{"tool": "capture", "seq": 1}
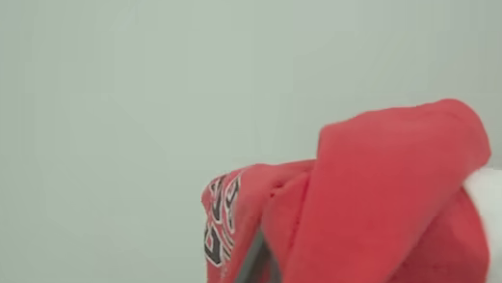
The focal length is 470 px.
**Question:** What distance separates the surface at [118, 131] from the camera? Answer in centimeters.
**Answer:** That's 52.6 centimeters.

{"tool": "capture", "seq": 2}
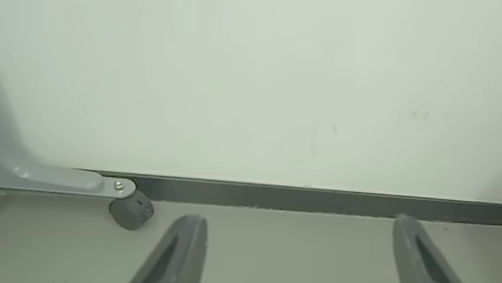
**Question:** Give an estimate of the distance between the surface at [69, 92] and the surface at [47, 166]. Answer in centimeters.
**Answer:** Roughly 11.9 centimeters in a straight line.

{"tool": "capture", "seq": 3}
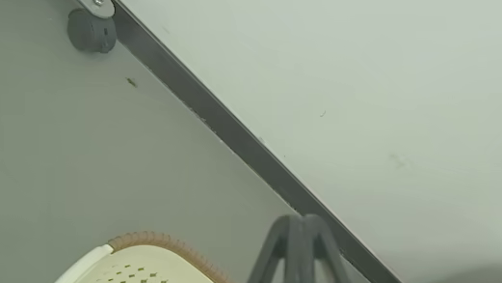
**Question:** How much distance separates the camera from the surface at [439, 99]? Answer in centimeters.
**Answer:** Depth: 62.8 centimeters.

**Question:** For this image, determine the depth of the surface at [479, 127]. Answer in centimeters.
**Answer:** It's roughly 62.8 centimeters from the lens.

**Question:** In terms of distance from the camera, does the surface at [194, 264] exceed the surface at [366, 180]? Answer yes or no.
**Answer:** no

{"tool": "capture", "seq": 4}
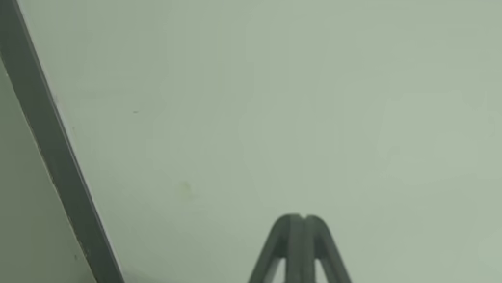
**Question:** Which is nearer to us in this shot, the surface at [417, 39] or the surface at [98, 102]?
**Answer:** Going with the surface at [417, 39].

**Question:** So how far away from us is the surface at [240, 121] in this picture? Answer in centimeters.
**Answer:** The camera is 62.9 centimeters from the surface at [240, 121].

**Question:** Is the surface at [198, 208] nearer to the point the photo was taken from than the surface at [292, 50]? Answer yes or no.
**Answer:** no

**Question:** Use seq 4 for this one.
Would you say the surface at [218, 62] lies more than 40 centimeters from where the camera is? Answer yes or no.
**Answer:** yes

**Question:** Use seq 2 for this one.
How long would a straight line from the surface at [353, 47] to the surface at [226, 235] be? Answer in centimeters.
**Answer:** 34.4 centimeters or so.

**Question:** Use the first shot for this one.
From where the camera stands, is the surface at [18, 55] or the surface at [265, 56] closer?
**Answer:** The surface at [18, 55] is closer to the camera.

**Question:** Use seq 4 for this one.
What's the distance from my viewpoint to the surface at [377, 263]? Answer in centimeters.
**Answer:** The depth is 66.9 centimeters.

